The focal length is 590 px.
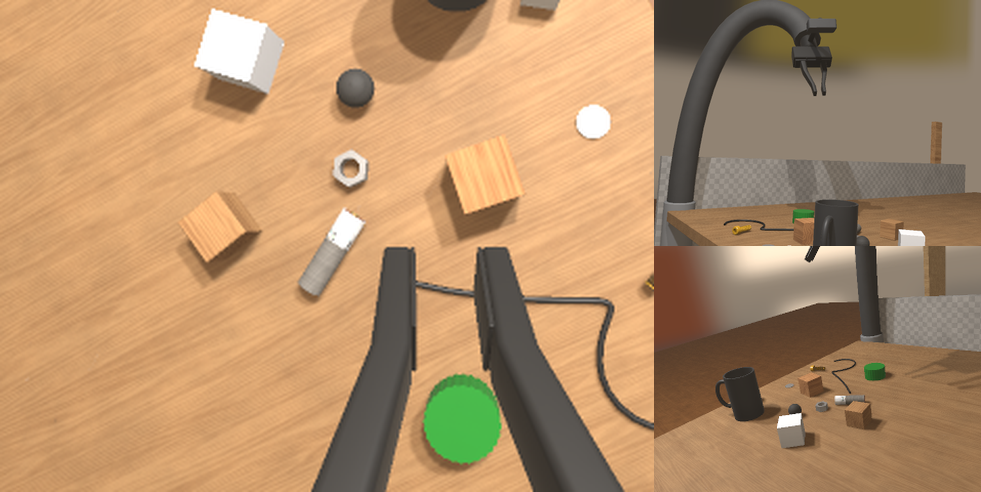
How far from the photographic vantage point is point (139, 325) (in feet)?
1.748

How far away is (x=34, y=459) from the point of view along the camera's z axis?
1.843 feet

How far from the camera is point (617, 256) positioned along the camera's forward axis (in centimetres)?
43.6

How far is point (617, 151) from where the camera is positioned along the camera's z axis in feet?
1.415

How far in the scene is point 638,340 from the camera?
436 mm

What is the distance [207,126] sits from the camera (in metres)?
0.510

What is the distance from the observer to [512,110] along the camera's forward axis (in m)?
0.448
